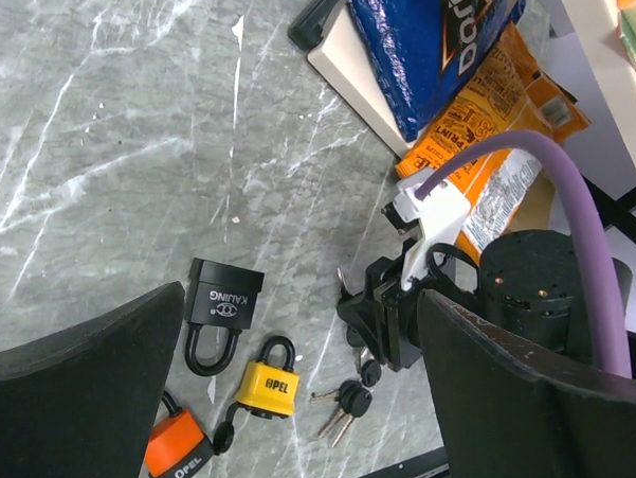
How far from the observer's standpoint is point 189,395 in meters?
0.32

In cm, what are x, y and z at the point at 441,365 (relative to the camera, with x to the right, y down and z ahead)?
(3.6, 3.6, 11.9)

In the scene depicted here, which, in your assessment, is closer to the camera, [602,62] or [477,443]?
[477,443]

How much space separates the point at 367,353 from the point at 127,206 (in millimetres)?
282

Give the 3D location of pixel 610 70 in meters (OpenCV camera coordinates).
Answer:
(0.201, -0.116, 0.286)

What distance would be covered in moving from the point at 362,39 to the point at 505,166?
0.22 meters

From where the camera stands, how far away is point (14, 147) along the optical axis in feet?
0.84

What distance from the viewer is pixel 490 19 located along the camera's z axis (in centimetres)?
44.3

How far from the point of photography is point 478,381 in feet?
0.30

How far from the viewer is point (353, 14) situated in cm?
39.1

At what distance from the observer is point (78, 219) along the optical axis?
27.7 cm

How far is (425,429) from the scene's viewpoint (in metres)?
0.51

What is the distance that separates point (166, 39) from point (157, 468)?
0.32 metres

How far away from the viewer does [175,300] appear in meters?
0.14

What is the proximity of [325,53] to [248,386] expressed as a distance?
0.30 metres

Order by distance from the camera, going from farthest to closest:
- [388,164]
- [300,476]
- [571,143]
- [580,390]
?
[571,143] → [388,164] → [300,476] → [580,390]

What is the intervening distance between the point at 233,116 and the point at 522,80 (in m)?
0.38

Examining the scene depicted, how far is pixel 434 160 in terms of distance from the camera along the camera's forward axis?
44.0cm

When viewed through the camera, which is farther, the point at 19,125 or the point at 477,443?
the point at 19,125

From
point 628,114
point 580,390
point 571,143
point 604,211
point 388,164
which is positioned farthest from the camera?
point 571,143

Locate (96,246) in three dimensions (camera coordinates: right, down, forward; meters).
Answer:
(-0.153, 0.005, 0.283)

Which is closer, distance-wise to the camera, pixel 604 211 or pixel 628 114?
pixel 628 114

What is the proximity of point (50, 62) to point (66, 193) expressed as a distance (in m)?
0.09
